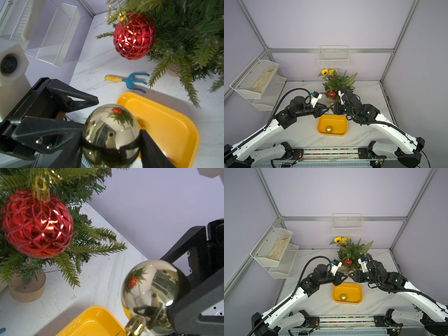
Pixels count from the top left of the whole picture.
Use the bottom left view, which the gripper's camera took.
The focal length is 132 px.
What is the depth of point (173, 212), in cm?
58.1
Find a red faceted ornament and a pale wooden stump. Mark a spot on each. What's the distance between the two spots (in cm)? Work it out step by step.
Red faceted ornament: at (37, 224), depth: about 9.8 cm
Pale wooden stump: at (28, 287), depth: about 30.7 cm
Gap in the image plane: about 16.6 cm
Depth gap = 30.7 - 9.8 = 20.9 cm
Distance = sqrt(gap in the image plane^2 + depth gap^2) = sqrt(16.6^2 + 20.9^2) = 26.7 cm
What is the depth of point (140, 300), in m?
0.10
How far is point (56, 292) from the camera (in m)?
0.38
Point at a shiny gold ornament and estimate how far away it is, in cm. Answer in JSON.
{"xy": [149, 296], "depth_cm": 9.4}
